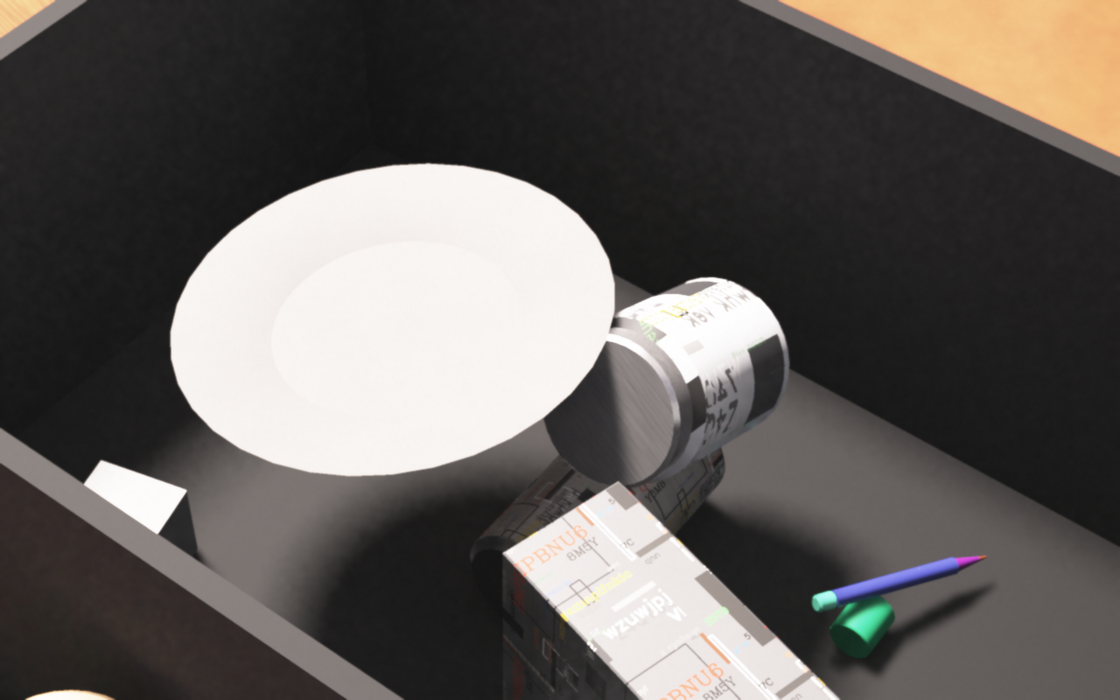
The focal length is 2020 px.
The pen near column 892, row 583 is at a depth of 93 cm.
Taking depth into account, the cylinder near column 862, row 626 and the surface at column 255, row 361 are 30 cm apart.
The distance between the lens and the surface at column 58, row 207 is 96 cm.
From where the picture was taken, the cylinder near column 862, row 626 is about 93 cm away.
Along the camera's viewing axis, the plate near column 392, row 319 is 88 cm out.
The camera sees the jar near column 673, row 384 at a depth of 83 cm.
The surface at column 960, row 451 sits 101 cm from the camera.
